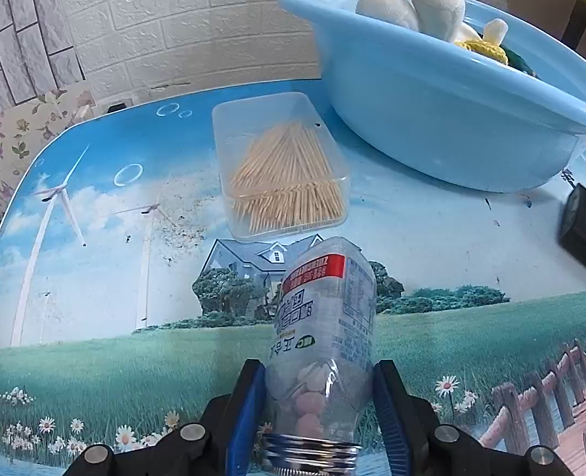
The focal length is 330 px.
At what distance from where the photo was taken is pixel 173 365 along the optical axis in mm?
127

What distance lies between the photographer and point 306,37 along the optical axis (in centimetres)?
60.4

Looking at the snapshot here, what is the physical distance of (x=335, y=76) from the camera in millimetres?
183

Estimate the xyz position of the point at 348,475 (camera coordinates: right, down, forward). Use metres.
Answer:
(0.016, 0.071, 0.082)

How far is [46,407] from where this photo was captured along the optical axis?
111mm

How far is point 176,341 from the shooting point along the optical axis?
133mm

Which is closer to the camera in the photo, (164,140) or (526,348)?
(526,348)

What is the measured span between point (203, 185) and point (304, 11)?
11.2 centimetres

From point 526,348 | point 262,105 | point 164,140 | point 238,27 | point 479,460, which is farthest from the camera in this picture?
point 238,27

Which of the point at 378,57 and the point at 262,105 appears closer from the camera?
the point at 378,57

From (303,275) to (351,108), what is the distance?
121 mm

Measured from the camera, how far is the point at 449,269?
15.4 centimetres

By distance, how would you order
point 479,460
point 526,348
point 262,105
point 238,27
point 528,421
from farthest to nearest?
point 238,27 → point 262,105 → point 526,348 → point 528,421 → point 479,460

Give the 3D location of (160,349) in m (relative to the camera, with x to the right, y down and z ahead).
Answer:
(-0.058, 0.047, 0.131)

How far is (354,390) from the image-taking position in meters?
0.094

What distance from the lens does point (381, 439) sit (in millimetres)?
106

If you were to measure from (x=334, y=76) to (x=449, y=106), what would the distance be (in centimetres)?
7.9

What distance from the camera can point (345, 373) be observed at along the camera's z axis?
0.308ft

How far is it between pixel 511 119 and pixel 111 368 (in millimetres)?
211

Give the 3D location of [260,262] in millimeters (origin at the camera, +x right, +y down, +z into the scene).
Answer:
(-15, 11, 158)

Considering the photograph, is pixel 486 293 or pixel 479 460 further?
pixel 486 293

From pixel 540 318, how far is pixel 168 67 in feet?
2.454

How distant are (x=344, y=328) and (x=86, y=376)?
0.391 ft
